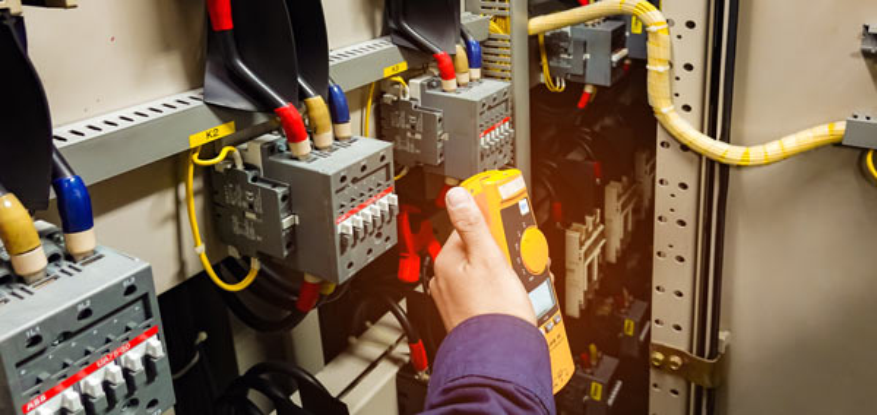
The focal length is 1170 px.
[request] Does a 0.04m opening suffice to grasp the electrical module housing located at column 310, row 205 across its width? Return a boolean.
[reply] false
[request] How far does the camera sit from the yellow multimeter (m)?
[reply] ~1.056m
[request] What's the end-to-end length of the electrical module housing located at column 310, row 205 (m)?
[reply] ~0.141m
